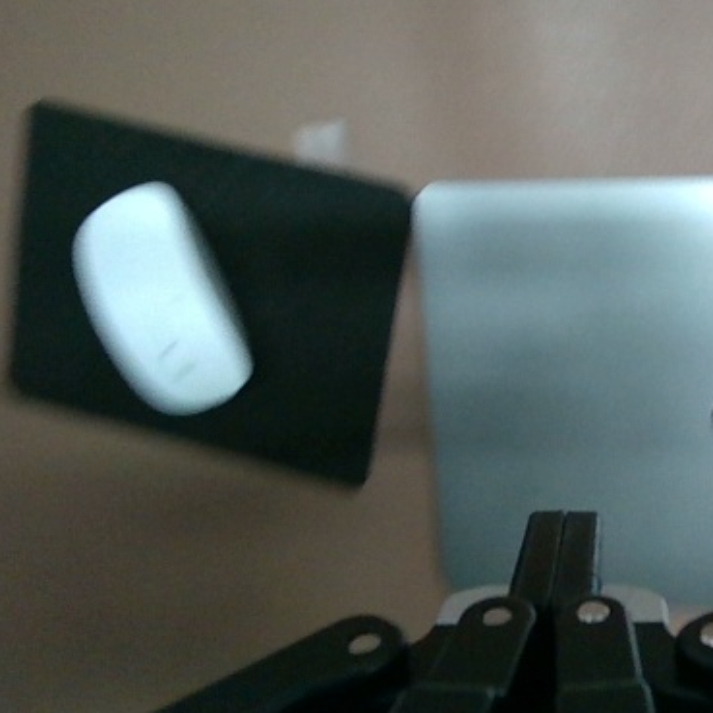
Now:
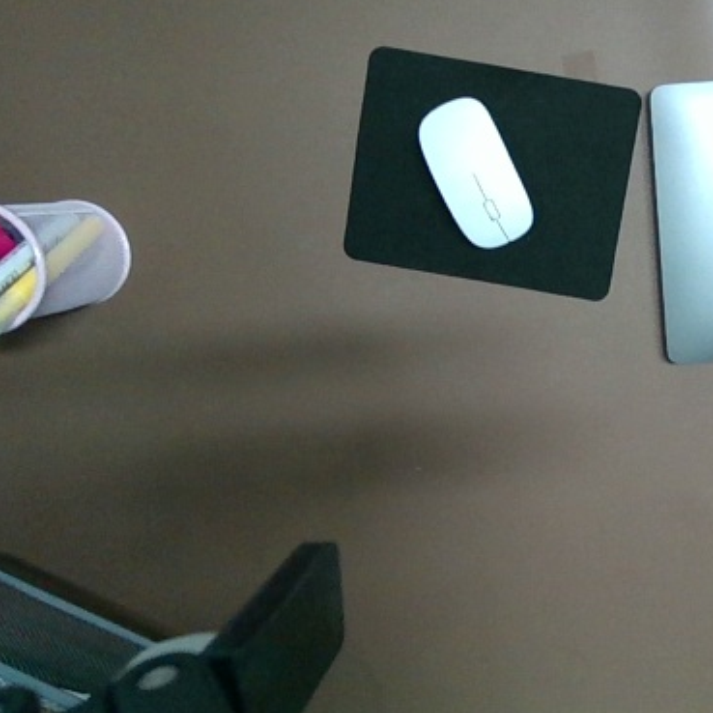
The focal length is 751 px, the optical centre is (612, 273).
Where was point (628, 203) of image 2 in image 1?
[396, 353]
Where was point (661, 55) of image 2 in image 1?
[448, 132]
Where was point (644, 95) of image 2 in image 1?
[412, 197]
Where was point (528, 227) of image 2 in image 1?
[243, 381]
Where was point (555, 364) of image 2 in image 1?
[290, 572]
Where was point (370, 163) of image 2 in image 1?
[30, 268]
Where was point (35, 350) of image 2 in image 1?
out of view
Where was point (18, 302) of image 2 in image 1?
out of view
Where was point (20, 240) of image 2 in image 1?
out of view
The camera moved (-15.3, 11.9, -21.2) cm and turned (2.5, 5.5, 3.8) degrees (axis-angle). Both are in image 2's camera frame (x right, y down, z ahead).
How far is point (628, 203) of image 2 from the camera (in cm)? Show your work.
Same point in image 1: (396, 353)
Lens distortion: small
With the camera's turn undone = (396, 353) rotated by (-2.5, -5.5, -3.8) degrees = (321, 407)
Parallax in x = 321 − 628 = -307 px
Pixels from centre = 321 − 612 = -291 px
Depth = (focal length × move right − pixels from centre × move ahead) / parallax = (751 × (-15.3) − (-291) × (-21.2)) / (-307) = (-11490.3 − 6169.2) / (-307) = -17659.5 / (-307) = 57.5 cm
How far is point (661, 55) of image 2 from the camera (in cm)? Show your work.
Same point in image 1: (448, 132)
Lens distortion: small
With the camera's turn undone = (448, 132) rotated by (-2.5, -5.5, -3.8) degrees = (364, 176)
Parallax in x = 364 − 661 = -297 px
Pixels from centre = 364 − 612 = -248 px
Depth = (focal length × move right − pixels from centre × move ahead) / parallax = (751 × (-15.3) − (-248) × (-21.2)) / (-297) = (-11490.3 − 5257.6) / (-297) = -16747.9 / (-297) = 56.4 cm
